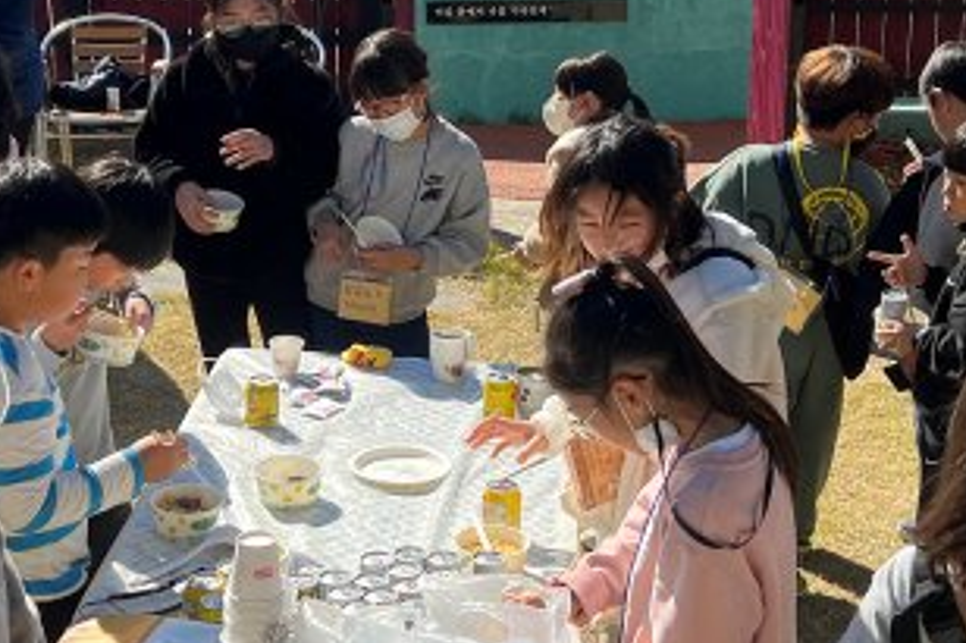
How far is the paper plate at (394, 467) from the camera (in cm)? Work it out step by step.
Opposite edges: (351, 470), (450, 470)
True span ≈ 23.2 cm
Span in pixels = 450 - 351 = 99 px
Focal length ≈ 1660 px
Depth = focal length * true span / span in pixels = 1660 * 23.2 / 99 = 389.0 cm
